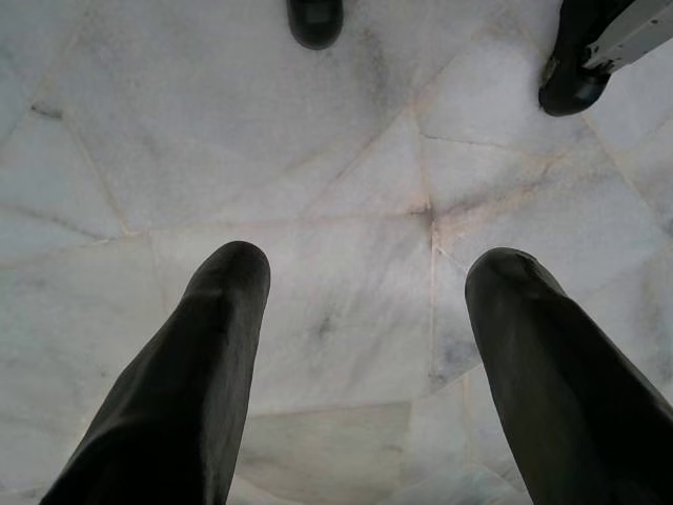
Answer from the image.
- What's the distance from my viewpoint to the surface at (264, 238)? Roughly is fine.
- 56 centimeters
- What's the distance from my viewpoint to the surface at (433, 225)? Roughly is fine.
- 58 centimeters
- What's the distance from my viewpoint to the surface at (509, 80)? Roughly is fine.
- 52 centimeters
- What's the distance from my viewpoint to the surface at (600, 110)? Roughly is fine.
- 54 centimeters
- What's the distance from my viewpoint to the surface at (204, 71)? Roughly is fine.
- 48 centimeters
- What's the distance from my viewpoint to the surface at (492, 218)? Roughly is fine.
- 58 centimeters
